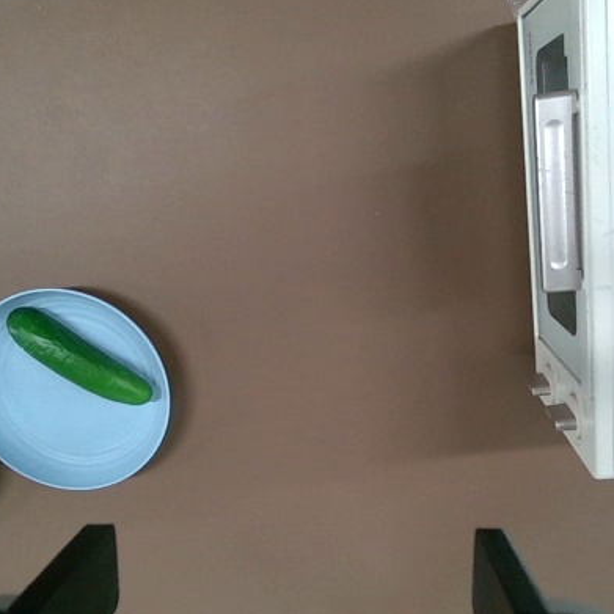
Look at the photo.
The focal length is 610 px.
[INFO] shift to point the fingers at the silver bar handle at <551, 107>: 0.143 meters to the right, 0.161 meters up
[INFO] forward gap from fingertips along the approach axis to the silver bar handle at <551, 107>: 0.260 meters
